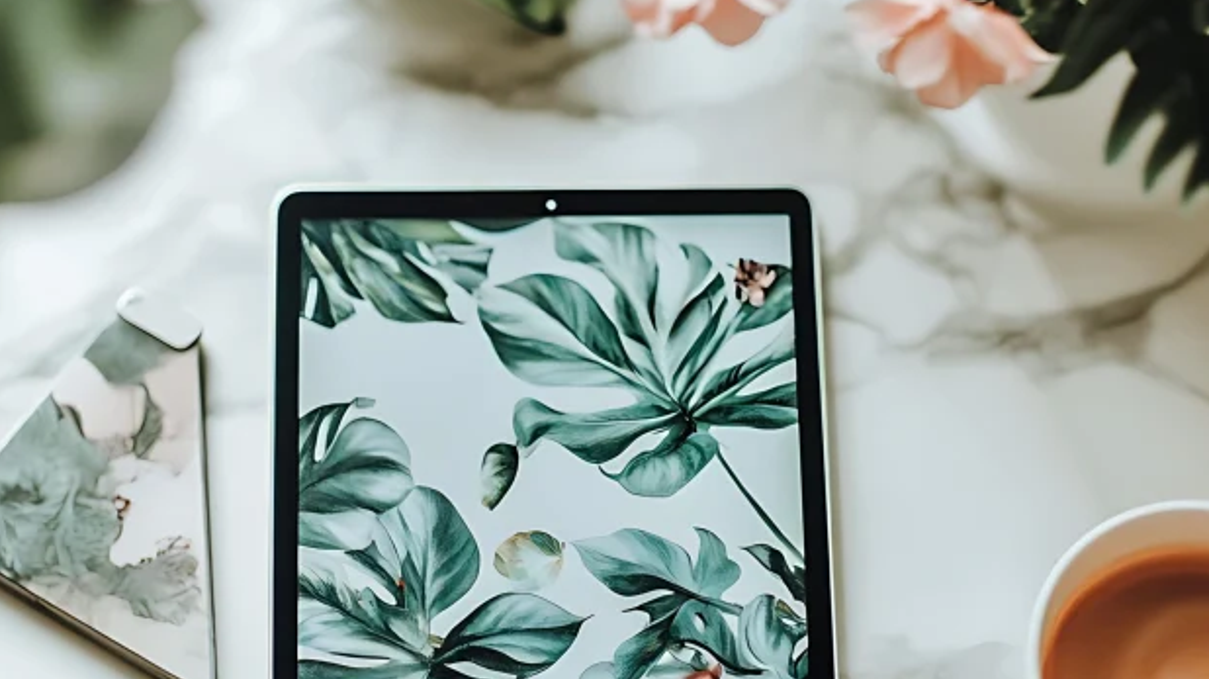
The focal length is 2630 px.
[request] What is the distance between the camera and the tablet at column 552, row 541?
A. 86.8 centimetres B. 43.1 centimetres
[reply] A
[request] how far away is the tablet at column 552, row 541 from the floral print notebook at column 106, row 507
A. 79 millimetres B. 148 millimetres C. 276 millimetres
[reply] B
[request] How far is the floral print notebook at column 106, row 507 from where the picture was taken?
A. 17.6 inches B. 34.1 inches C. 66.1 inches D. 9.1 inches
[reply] B
